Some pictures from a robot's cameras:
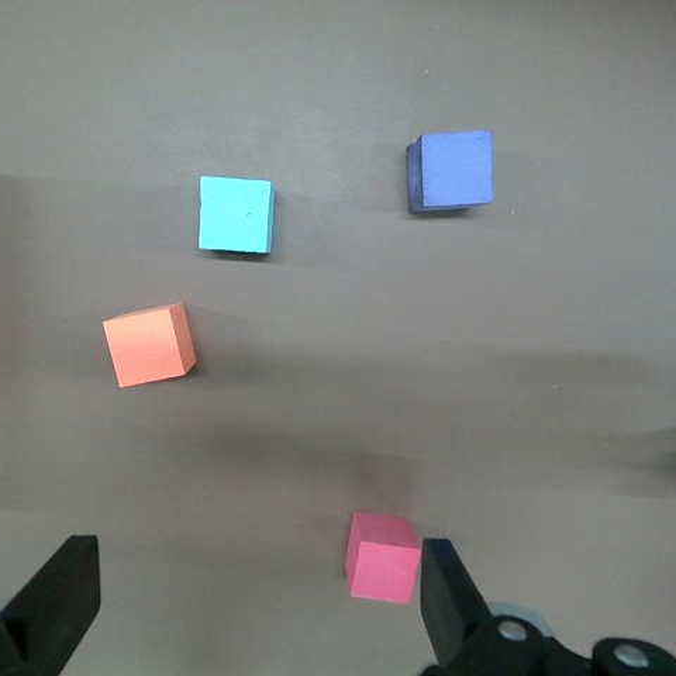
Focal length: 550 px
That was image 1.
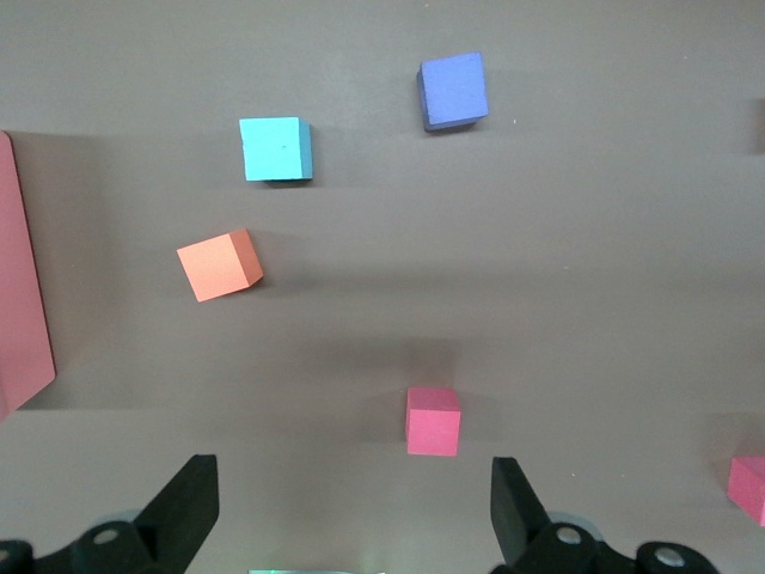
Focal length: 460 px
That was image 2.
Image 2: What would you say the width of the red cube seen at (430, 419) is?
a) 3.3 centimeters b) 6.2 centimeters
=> b) 6.2 centimeters
